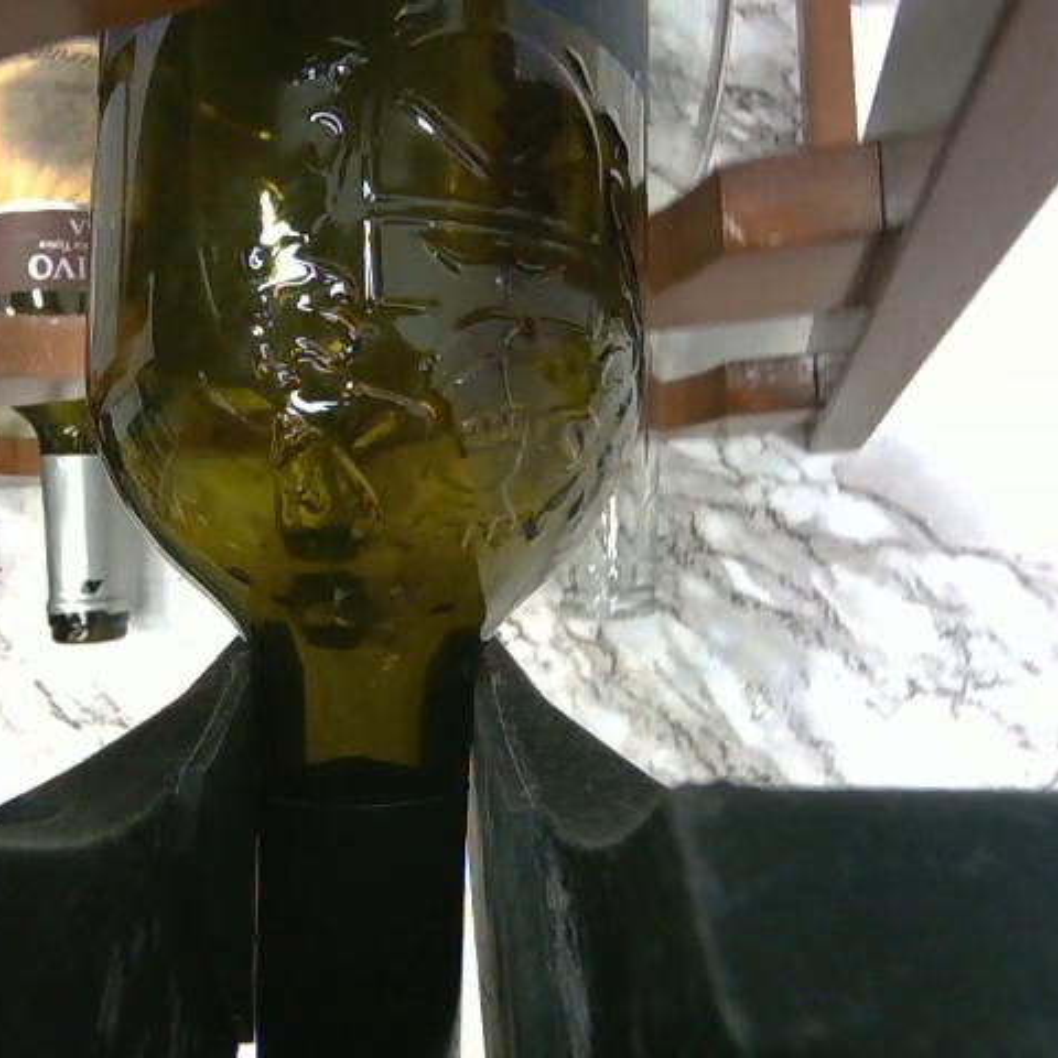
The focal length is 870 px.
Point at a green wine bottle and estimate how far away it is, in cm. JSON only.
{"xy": [366, 340], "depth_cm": 9.1}
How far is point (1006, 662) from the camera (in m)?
0.243
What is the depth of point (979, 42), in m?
0.077
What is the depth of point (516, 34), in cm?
9.1
